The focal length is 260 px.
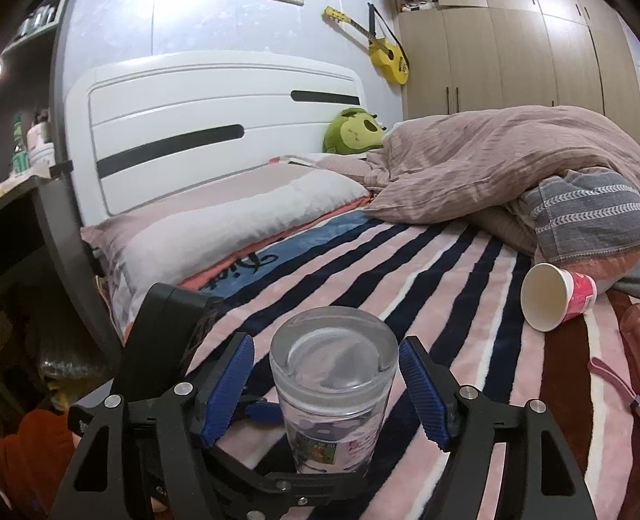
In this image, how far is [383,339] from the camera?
10.8 cm

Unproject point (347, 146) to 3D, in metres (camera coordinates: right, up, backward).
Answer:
(0.118, 0.499, -1.072)

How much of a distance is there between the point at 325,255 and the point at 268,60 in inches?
36.40

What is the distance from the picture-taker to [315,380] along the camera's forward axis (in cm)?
9.5

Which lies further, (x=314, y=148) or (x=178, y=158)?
(x=314, y=148)

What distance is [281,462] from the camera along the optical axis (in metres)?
0.164

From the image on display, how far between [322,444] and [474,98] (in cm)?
218.0

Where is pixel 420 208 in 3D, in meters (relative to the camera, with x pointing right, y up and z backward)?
(0.219, 0.115, -0.534)

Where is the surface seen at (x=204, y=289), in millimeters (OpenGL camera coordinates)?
(-179, -44, -376)

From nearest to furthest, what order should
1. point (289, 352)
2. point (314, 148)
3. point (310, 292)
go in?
point (289, 352), point (310, 292), point (314, 148)

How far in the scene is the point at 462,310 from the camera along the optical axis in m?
0.292

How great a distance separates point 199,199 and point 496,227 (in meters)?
0.677

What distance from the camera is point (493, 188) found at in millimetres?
424

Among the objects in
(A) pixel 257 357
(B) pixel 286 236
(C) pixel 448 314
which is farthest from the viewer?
(B) pixel 286 236

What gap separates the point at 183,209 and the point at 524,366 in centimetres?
59.7

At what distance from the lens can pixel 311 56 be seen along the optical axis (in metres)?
1.090

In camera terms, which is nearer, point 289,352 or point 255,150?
point 289,352

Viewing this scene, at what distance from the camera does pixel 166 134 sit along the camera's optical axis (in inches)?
25.03

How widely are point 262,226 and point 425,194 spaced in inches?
13.78

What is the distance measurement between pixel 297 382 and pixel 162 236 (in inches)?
14.11

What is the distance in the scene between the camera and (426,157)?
0.653 metres

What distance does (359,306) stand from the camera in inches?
12.70

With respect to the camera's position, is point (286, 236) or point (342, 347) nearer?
point (342, 347)
